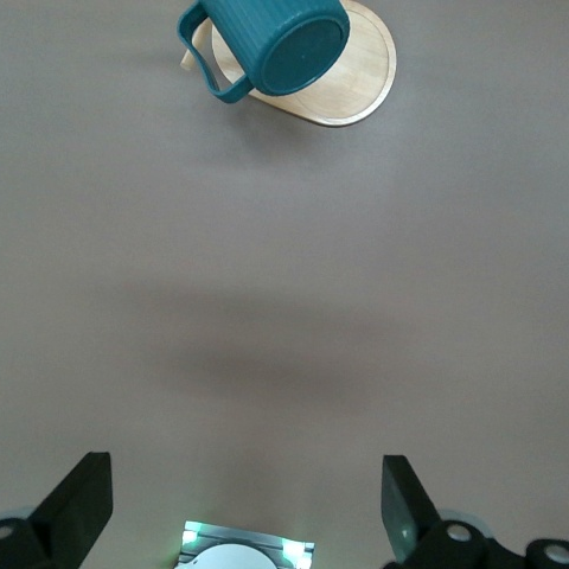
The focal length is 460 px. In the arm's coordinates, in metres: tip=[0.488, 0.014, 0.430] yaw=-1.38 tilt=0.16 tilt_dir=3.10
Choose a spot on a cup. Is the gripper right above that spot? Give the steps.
Cup: at (286, 42)
Going straight down, the gripper lands at: (281, 255)
Gap right in the image ≈ 0.013 m
Gap up in the image ≈ 0.180 m
Image right, in the arm's axes = (cos(yaw), sin(yaw)) = (cos(-1.38), sin(-1.38)) = (0.190, -0.982)
Image up, in the arm's axes = (-sin(yaw), cos(yaw)) = (0.982, 0.190)
Move = gap right × image right + gap up × image up = 0.013 × (0.190, -0.982) + 0.180 × (0.982, 0.190) = (0.179, 0.021) m
Goal = tip + move = (0.488, 0.014) + (0.179, 0.021) = (0.667, 0.035) m
Distance to move = √(0.179² + 0.021²) = 0.180 m
Lined up (within 0.02 m)? 0.180 ≥ 0.02, so no
